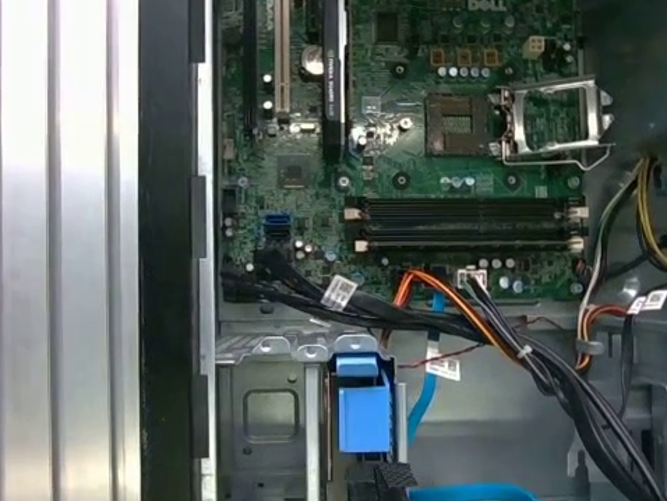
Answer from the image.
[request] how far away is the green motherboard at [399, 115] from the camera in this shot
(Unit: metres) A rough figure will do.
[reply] 0.37 metres
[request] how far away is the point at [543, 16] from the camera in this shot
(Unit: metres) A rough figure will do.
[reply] 0.38 metres
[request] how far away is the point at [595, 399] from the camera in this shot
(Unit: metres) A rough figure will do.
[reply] 0.29 metres
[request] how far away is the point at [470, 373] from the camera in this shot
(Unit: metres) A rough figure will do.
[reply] 0.38 metres
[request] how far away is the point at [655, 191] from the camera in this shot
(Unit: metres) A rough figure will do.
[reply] 0.39 metres
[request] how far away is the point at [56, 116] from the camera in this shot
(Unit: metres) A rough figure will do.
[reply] 0.39 metres
